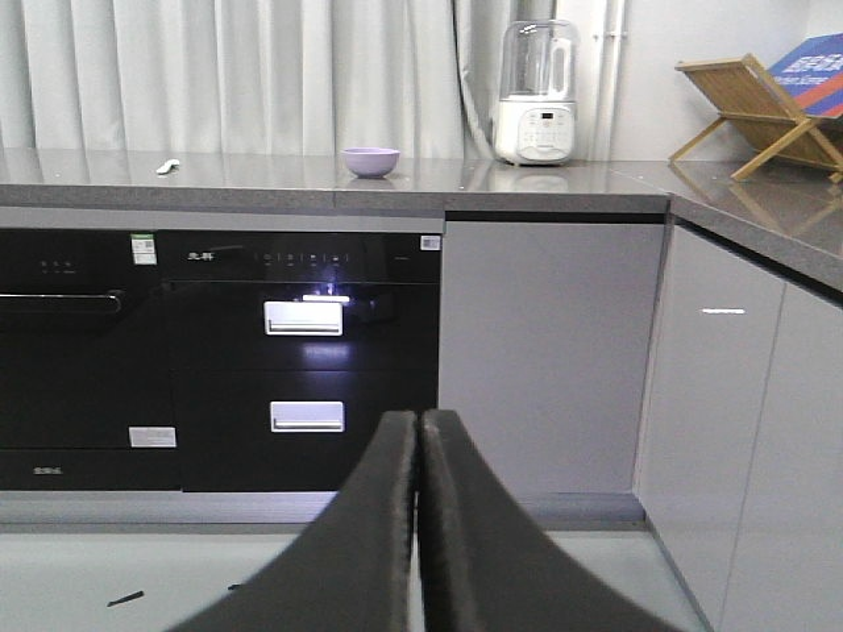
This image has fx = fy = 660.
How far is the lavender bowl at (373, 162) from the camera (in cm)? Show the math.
True size: about 11.1 cm
Endpoints: (345, 162), (395, 162)
Size in the image = 395 - 345 = 50 px
Distance from the camera = focal length * true size / size in the image = 660 * 11.1 / 50 = 146.5 cm
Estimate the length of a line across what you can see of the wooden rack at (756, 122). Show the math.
True size: about 22.8 cm
Endpoints: (756, 169), (758, 63)
Size in the image = sqrt((758 - 756)^2 + (169 - 63)^2) = 106 px
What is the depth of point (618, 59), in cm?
186.3
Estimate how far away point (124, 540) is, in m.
1.559
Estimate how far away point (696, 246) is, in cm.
124.7
